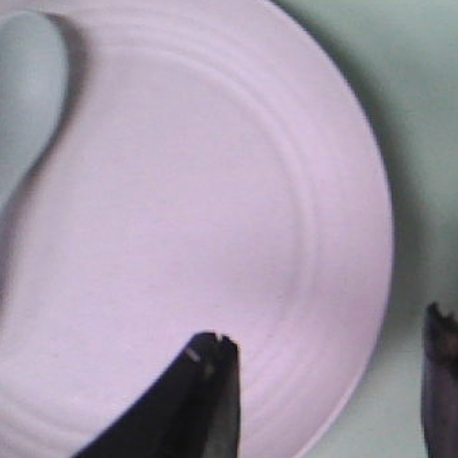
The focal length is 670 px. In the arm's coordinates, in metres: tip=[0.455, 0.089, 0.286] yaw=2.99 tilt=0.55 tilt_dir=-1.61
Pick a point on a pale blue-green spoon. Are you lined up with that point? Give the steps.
Pale blue-green spoon: pixel (27, 60)
Where the gripper would land: (355, 345)
Error right in the image ≈ -0.135 m
Error up in the image ≈ 0.121 m
Image right, in the arm's axes = (cos(yaw), sin(yaw)) = (cos(2.99), sin(2.99)) = (-0.989, 0.151)
Image up, in the arm's axes = (-sin(yaw), cos(yaw)) = (-0.151, -0.989)
Move = error right · image right + error up · image up = -0.135 · (-0.989, 0.151) + 0.121 · (-0.151, -0.989) = (0.115, -0.140) m
New position = tip + move = (0.455, 0.089) + (0.115, -0.140) = (0.570, -0.051) m
Distance to move = √(0.115² + (-0.140)²) = 0.181 m
Lined up (within 0.02 m)? 0.181 ≥ 0.02, so no
